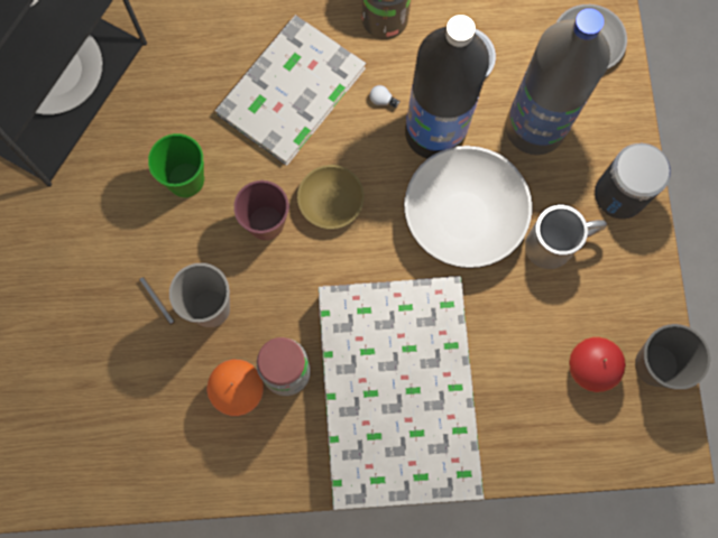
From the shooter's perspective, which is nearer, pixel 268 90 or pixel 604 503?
pixel 268 90

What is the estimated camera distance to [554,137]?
1300 mm

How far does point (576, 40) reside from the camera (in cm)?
109.2

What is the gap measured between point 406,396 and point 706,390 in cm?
122.2

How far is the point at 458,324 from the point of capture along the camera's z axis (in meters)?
1.248

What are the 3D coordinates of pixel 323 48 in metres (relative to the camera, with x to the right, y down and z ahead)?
(-0.051, -0.320, 1.379)

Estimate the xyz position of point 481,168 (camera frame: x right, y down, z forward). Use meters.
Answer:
(0.172, -0.140, 1.334)

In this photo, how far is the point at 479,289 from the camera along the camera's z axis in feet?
4.319

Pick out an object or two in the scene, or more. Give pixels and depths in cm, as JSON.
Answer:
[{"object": "box", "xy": [398, 393], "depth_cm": 122.6}, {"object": "cup", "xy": [201, 295], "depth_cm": 130.5}, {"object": "mug", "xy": [559, 237], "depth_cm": 133.1}, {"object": "bowl", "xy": [468, 206], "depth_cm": 134.0}]

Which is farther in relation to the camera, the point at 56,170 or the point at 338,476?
the point at 56,170

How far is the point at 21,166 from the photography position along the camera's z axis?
1.340 m

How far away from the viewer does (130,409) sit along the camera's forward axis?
1.271 meters

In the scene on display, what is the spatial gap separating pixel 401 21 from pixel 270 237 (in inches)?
14.30

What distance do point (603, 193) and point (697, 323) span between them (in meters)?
1.057

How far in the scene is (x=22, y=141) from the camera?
134.9 centimetres

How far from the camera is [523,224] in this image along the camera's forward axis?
129.7 centimetres

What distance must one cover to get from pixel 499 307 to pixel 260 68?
19.03 inches

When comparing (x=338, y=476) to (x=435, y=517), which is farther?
(x=435, y=517)
